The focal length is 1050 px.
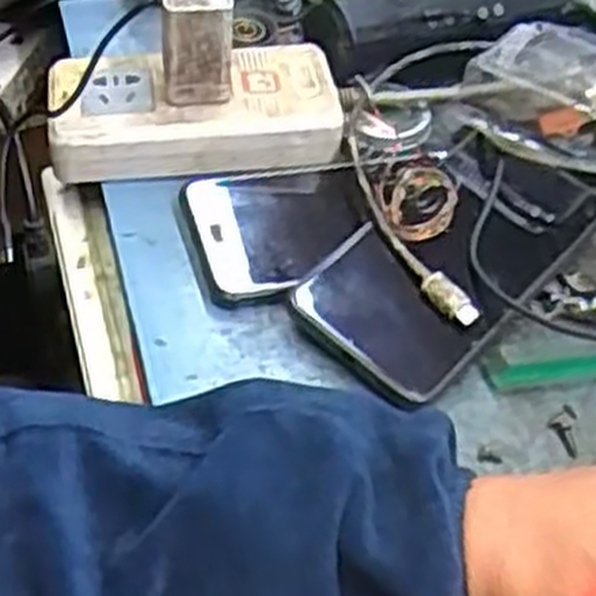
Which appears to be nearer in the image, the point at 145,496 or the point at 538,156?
the point at 145,496

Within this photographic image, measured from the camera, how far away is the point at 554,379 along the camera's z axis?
0.477m

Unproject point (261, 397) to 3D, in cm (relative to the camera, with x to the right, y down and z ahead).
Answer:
(-1.3, 3.2, 35.6)

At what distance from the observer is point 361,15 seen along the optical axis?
1.858 feet

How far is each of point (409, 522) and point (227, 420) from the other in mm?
68

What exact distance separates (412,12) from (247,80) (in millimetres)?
105

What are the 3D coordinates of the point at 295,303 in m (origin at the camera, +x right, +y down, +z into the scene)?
(-0.002, 0.002, 0.474)

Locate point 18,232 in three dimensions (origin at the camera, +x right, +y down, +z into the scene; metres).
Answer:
(-0.145, -0.033, 0.532)

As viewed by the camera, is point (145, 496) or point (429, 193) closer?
point (145, 496)

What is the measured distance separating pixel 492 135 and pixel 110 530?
0.976ft

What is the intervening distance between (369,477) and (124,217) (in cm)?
23.9

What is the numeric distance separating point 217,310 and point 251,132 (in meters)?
0.099

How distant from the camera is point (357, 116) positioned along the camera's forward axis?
0.550 m

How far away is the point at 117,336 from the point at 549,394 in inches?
7.66

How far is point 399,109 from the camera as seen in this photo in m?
0.565

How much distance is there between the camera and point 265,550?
0.307 metres

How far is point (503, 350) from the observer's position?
46.8cm

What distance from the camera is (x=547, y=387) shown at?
476mm

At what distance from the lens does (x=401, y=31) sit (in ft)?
1.850

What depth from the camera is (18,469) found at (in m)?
0.330

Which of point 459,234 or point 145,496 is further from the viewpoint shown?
point 459,234
